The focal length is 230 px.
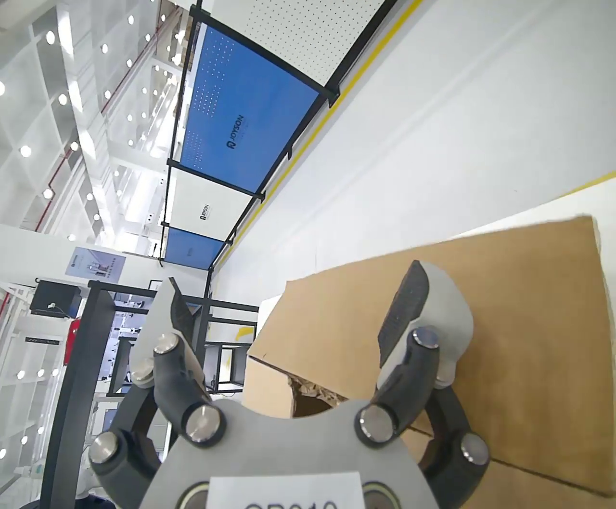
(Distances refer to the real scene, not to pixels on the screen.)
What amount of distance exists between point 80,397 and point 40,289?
3.539 meters

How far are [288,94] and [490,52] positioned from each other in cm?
141.6

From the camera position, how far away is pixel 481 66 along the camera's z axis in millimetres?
852

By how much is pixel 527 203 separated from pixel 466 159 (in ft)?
0.968

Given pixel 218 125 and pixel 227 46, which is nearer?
pixel 227 46

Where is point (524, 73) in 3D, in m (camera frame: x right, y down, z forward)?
(0.814, -0.671, 0.709)

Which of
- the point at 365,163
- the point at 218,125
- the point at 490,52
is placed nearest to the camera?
the point at 490,52

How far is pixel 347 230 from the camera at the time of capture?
1411mm

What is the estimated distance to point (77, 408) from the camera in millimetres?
698

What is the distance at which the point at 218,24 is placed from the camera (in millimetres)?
1421

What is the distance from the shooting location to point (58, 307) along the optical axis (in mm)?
3013

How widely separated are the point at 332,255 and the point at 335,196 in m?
0.420

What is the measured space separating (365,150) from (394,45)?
72.0cm

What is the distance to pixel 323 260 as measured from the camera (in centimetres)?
155.8

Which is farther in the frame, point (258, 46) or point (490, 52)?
point (258, 46)

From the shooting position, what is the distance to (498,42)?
0.799m

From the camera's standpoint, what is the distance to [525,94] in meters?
0.701

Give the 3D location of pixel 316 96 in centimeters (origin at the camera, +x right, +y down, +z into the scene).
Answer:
(15.7, -135.1, 184.1)

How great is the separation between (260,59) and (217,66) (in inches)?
12.79

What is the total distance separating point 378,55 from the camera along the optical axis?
4.808ft

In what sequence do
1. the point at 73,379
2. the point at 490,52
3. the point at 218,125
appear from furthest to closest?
the point at 218,125
the point at 490,52
the point at 73,379

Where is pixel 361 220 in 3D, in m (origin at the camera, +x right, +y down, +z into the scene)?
(0.364, -0.224, 1.326)

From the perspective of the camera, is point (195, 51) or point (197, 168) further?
point (197, 168)
